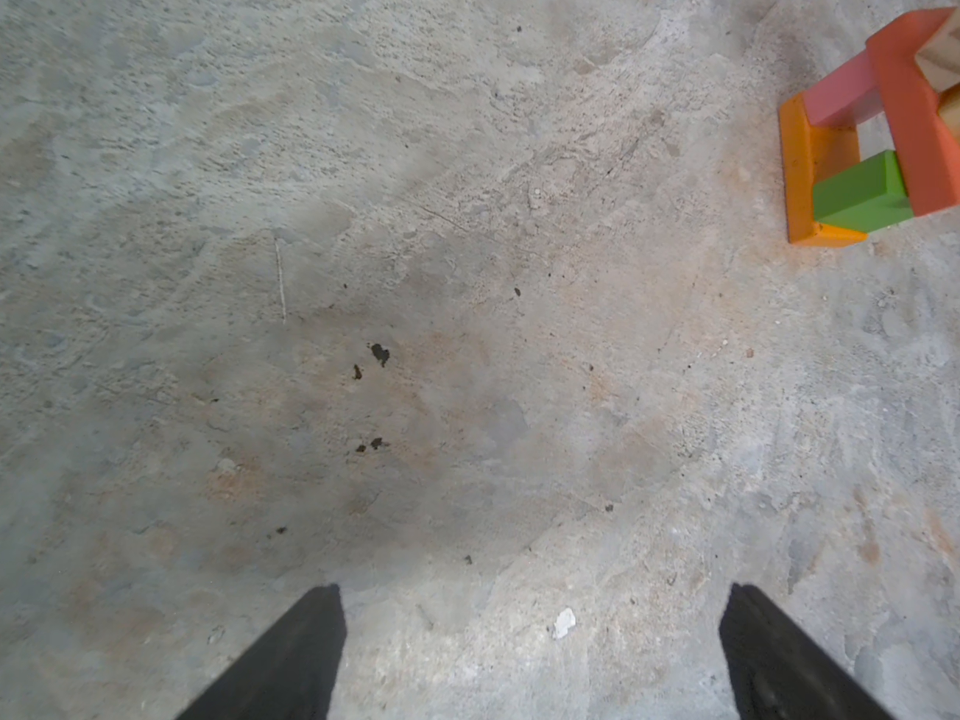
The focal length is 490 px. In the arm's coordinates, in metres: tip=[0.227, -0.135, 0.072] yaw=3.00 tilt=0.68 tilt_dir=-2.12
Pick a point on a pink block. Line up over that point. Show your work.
Pink block: at (840, 101)
Where the gripper would land: (464, 529)
Error right in the image ≈ 0.137 m
Error up in the image ≈ 0.143 m
Image right, in the arm's axes = (cos(yaw), sin(yaw)) = (cos(3.00), sin(3.00)) = (-0.990, 0.141)
Image up, in the arm's axes = (-sin(yaw), cos(yaw)) = (-0.141, -0.990)
Move = error right * image right + error up * image up = 0.137 * (-0.990, 0.141) + 0.143 * (-0.141, -0.990) = (-0.156, -0.122) m
Goal = tip + move = (0.227, -0.135) + (-0.156, -0.122) = (0.071, -0.257) m
Distance to move = sqrt((-0.156)^2 + (-0.122)^2) = 0.198 m
Lined up before moving (within 0.02 m)? 0.198 >= 0.02, so no
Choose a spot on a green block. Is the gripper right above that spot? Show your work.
Green block: at (860, 199)
Where the gripper would land: (464, 529)
Error right in the image ≈ 0.137 m
Error up in the image ≈ 0.104 m
Image right, in the arm's axes = (cos(yaw), sin(yaw)) = (cos(3.00), sin(3.00)) = (-0.990, 0.141)
Image up, in the arm's axes = (-sin(yaw), cos(yaw)) = (-0.141, -0.990)
Move = error right * image right + error up * image up = 0.137 * (-0.990, 0.141) + 0.104 * (-0.141, -0.990) = (-0.150, -0.084) m
Goal = tip + move = (0.227, -0.135) + (-0.150, -0.084) = (0.077, -0.219) m
Distance to move = sqrt((-0.150)^2 + (-0.084)^2) = 0.172 m
Lined up (within 0.02 m)? 0.172 >= 0.02, so no
